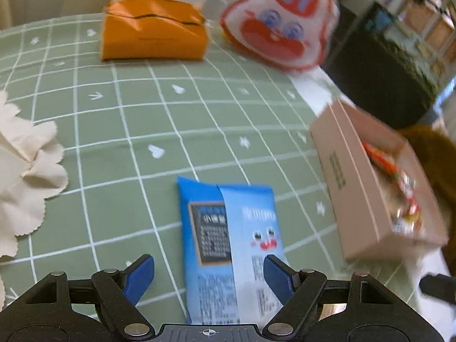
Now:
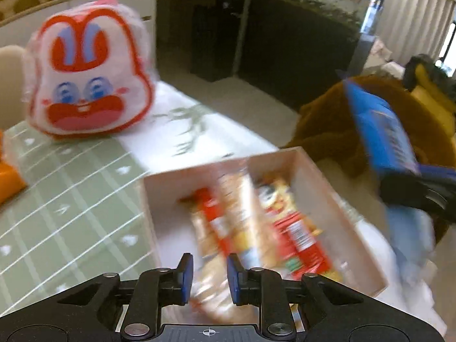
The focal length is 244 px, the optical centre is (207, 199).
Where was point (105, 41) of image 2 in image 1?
[315, 5]
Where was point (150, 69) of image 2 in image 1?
[328, 42]
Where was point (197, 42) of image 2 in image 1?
hidden
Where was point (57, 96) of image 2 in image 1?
[264, 16]
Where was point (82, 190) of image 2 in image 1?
[259, 88]
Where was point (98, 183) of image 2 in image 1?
[273, 91]
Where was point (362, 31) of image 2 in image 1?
[436, 103]
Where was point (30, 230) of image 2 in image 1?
[209, 88]
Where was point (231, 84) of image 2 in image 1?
hidden
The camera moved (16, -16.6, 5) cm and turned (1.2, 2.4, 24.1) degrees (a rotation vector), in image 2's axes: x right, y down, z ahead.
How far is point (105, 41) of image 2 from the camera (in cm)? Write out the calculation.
Same point in image 1: (315, 5)
Lens distortion: too large to triangulate
Depth ≈ 25.3 cm
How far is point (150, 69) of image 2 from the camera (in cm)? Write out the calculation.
Same point in image 1: (328, 42)
Lens distortion: too large to triangulate
Depth ≈ 32.1 cm
